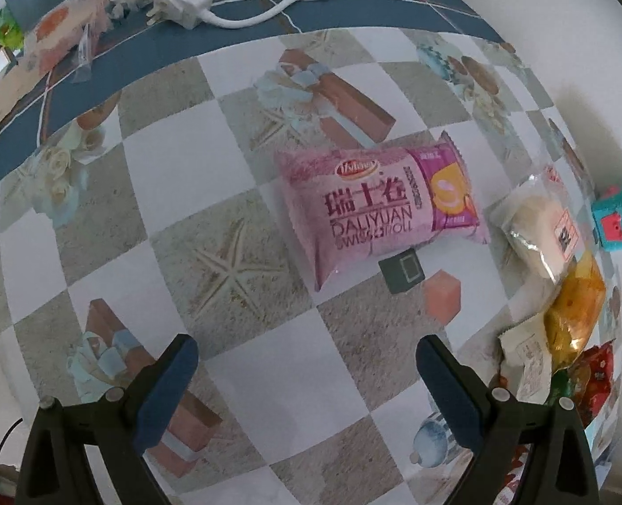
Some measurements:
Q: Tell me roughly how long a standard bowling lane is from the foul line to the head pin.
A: It is 60 feet, or about 18.3 metres, from the foul line to the head pin.
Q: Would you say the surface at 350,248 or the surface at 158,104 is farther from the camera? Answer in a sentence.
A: I think the surface at 158,104.
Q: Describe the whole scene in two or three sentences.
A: A robot gripper's two dark jaws reach in from the bottom over a surface covered with a grey and white checked cloth printed with starfish and ribboned boxes. A pink packaged Swiss roll lies near the middle, and several other wrapped items are gathered along the right side. A white cable runs across a blue tiled area at the top.
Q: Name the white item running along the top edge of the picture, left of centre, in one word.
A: Cable
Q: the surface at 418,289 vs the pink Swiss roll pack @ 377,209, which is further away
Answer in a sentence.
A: The farther one is the surface at 418,289.
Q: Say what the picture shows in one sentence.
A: A gripper is positioned above a checked tablecloth with a pink snack packet in the middle and more wrapped items to the right.
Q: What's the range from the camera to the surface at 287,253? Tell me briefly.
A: About 131 millimeters.
